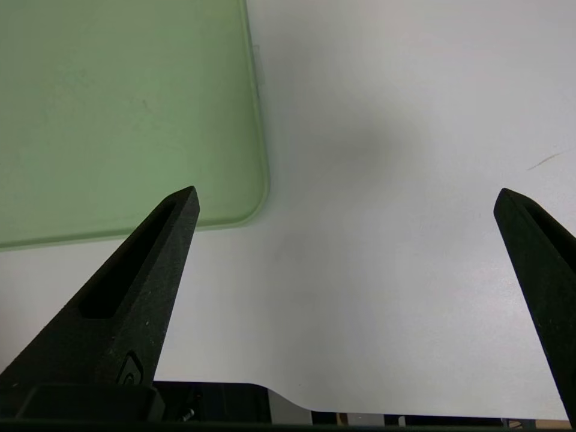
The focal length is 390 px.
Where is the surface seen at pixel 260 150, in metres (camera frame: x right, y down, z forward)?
(-0.022, -0.053, 0.318)

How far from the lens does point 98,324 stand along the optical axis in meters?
0.07

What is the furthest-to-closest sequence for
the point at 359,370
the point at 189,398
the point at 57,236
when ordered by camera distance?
the point at 189,398 > the point at 57,236 > the point at 359,370

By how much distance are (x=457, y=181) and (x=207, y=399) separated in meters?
0.41

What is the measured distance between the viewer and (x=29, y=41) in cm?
38.0

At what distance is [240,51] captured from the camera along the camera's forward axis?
1.033 ft

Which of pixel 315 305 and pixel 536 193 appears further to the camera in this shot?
pixel 315 305

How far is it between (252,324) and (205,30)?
250mm

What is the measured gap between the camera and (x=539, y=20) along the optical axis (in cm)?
24.8

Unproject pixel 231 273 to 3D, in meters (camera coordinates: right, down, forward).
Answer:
(-0.048, 0.050, 0.341)

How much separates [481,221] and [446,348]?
100 mm

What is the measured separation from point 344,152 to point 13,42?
33.9cm

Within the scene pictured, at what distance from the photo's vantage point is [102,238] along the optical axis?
1.236 ft

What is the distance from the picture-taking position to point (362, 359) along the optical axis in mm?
311

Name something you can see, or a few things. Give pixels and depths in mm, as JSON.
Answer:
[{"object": "table", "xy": [374, 288], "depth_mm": 302}]

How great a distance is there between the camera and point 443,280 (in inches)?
11.20

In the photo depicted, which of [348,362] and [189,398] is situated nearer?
[348,362]

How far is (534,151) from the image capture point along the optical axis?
10.09 inches
